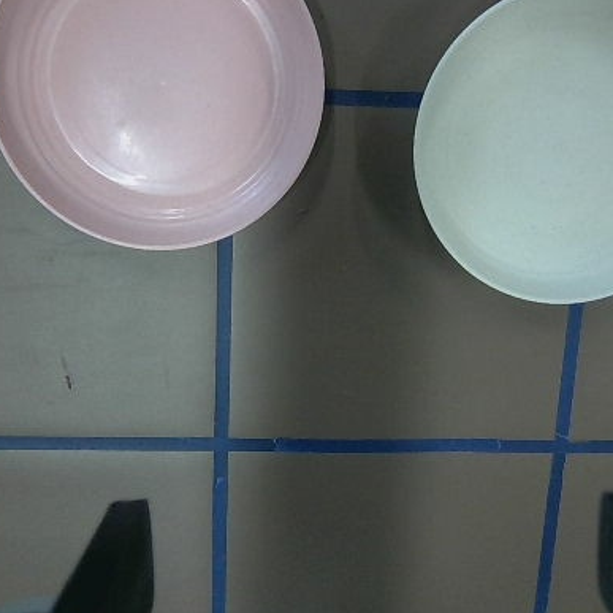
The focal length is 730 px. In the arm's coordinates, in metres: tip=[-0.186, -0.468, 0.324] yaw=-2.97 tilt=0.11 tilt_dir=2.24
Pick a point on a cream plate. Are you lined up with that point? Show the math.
Cream plate: at (574, 140)
Spot straight below the gripper: (304, 234)
Gap right in the image ≈ 0.177 m
Gap up in the image ≈ 0.061 m
Image right, in the arm's axes = (cos(yaw), sin(yaw)) = (cos(-2.97), sin(-2.97)) = (-0.985, -0.171)
Image up, in the arm's axes = (-sin(yaw), cos(yaw)) = (0.171, -0.985)
Move = gap right × image right + gap up × image up = 0.177 × (-0.985, -0.171) + 0.061 × (0.171, -0.985) = (-0.164, -0.090) m
New position = tip + move = (-0.186, -0.468) + (-0.164, -0.090) = (-0.350, -0.558) m
Length of the move = √((-0.164)² + (-0.090)²) = 0.187 m
Lined up (within 0.02 m)? 0.187 ≥ 0.02, so no
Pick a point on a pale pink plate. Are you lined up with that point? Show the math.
Pale pink plate: at (154, 78)
Spot straight below the gripper: (304, 234)
Gap right in the image ≈ -0.094 m
Gap up in the image ≈ 0.103 m
Image right, in the arm's axes = (cos(yaw), sin(yaw)) = (cos(-2.97), sin(-2.97)) = (-0.985, -0.171)
Image up, in the arm's axes = (-sin(yaw), cos(yaw)) = (0.171, -0.985)
Move = gap right × image right + gap up × image up = -0.094 × (-0.985, -0.171) + 0.103 × (0.171, -0.985) = (0.110, -0.085) m
New position = tip + move = (-0.186, -0.468) + (0.110, -0.085) = (-0.076, -0.553) m
Length of the move = √(0.110² + (-0.085)²) = 0.139 m
Lined up (within 0.02 m)? 0.139 ≥ 0.02, so no
